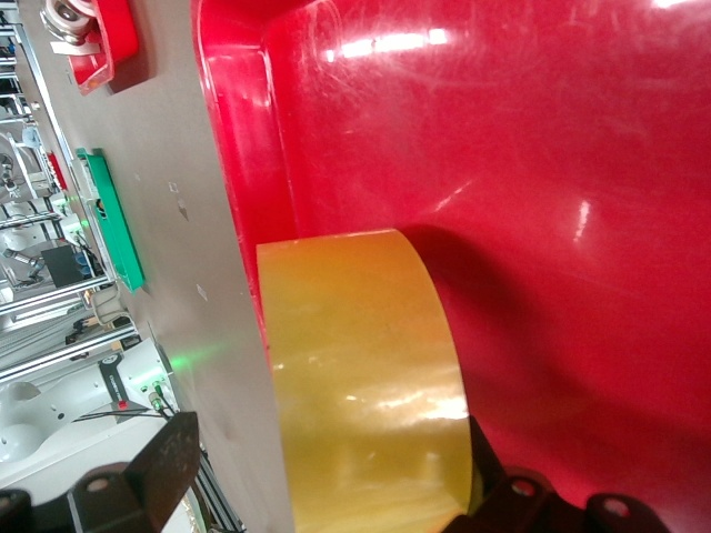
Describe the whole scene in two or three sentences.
A wrist or gripper camera looks sideways over a grey work surface, with a roll of yellowish tape by a dark gripper finger and a large, shiny red container filling the right side. A smaller red container holding a shiny metal item and a green object sit farther off near the surface's edge. White robot equipment, metal framing and cables are visible along the left.

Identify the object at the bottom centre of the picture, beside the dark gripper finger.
It is a roll of glossy yellowish tape.

Is distance camera to the tray seen at (x=501, y=168) smaller than 0.32 metres? True or false?
True

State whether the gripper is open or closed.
Open, with its fingers apart

How far off is the tape seen at (x=356, y=366) from the tray seen at (x=501, y=168), in m?
0.073 metres

